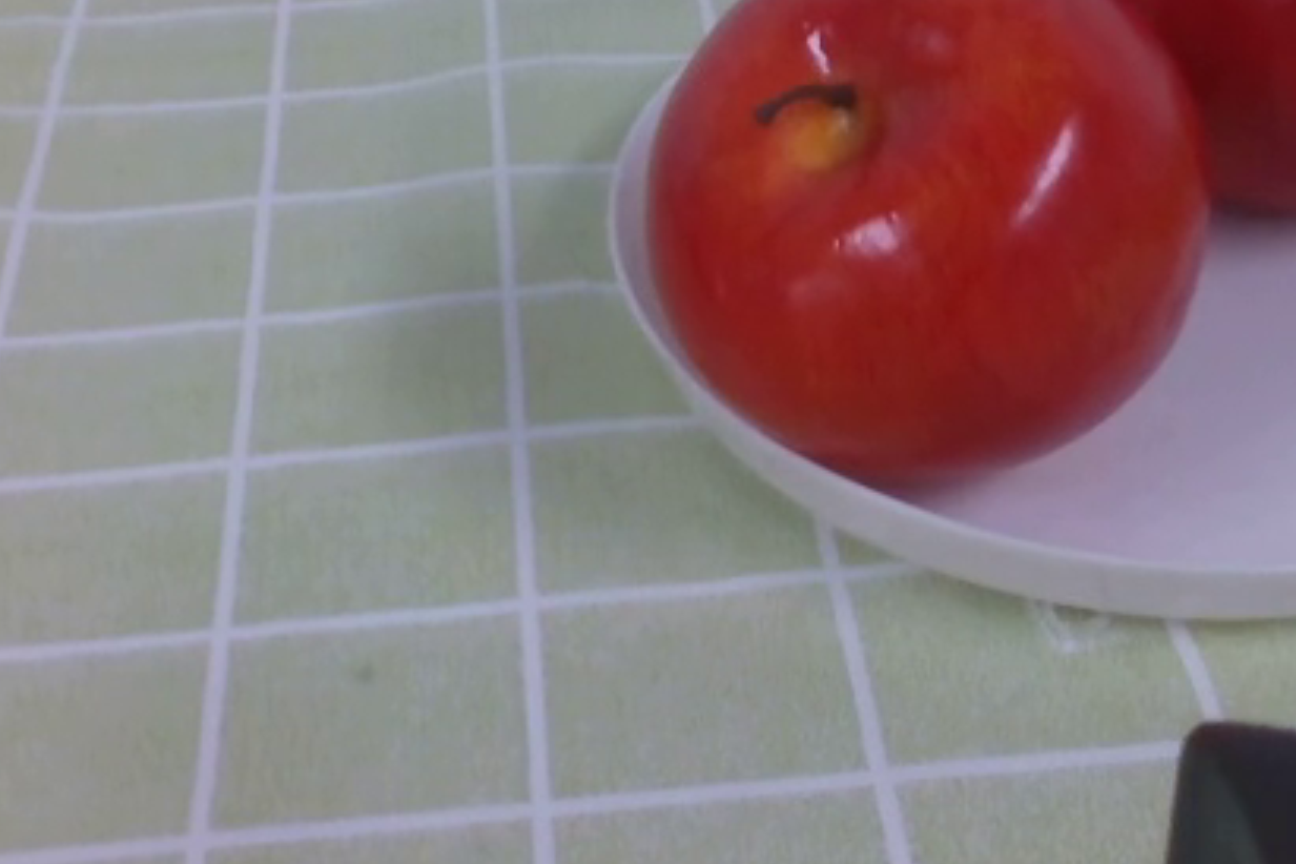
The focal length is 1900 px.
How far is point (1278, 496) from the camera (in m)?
0.305
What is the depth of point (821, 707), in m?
0.281
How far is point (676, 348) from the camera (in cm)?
31.0
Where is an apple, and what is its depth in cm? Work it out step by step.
Pixel: (931, 193)
Edges: (652, 245), (1204, 160)
Size in the image = √((1204 - 652)² + (245 - 160)²) = 559 px
Real size ≈ 8.1 cm
Depth = focal length · real size / size in the image = 1900 · 8.1 / 559 = 27.5 cm
